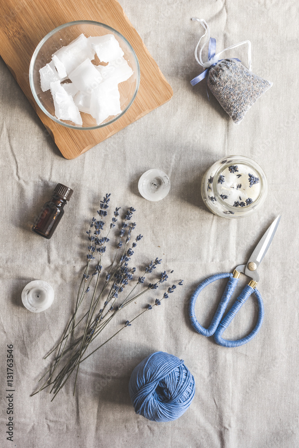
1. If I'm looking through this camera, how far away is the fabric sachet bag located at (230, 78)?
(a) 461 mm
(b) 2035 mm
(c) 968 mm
(a) 461 mm
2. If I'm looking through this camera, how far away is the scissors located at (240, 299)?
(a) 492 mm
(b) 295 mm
(a) 492 mm
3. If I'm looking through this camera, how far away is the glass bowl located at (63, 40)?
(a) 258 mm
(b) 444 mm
(b) 444 mm
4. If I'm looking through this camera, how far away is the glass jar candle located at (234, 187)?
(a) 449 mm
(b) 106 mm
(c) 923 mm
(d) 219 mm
(a) 449 mm
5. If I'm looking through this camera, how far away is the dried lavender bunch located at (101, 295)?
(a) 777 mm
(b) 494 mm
(b) 494 mm
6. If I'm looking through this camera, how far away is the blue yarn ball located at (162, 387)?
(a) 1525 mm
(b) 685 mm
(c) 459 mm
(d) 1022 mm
(c) 459 mm
